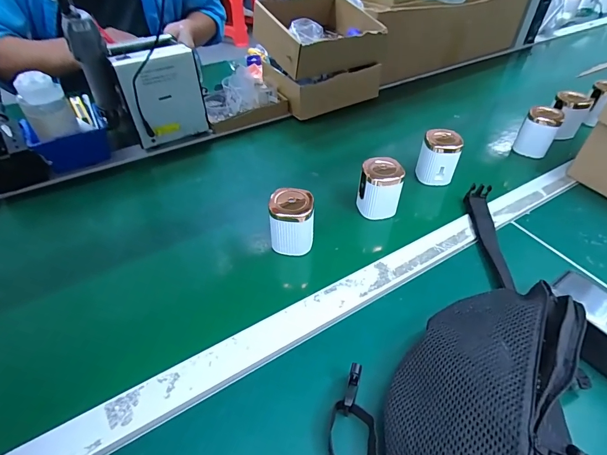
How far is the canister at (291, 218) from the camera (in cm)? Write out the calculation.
Opposite edges: (291, 187), (291, 256)
Actual span ≈ 8.9 cm
Span in the image = 256 − 187 = 69 px
Focal length ≈ 360 px
Distance = focal length × actual span / span in the image = 360 × 8.9 / 69 = 46.4 cm
